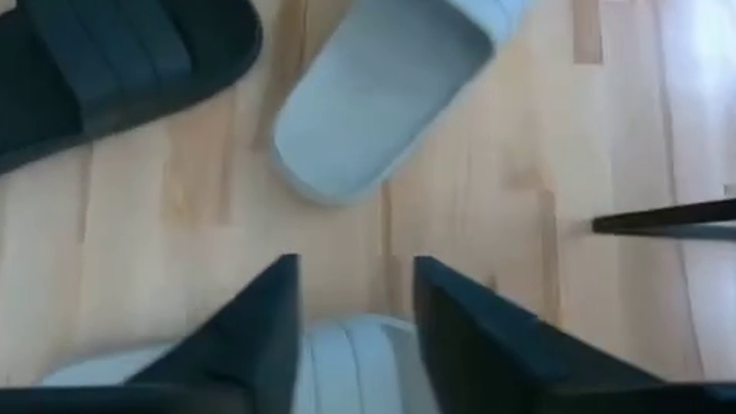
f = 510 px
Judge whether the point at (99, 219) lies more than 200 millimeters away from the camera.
yes
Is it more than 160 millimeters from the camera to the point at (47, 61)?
yes
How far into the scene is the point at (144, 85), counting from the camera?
270 millimeters
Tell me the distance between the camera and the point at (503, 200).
359 millimeters
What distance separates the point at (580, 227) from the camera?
369 millimeters
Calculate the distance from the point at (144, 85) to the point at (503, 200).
243 millimeters
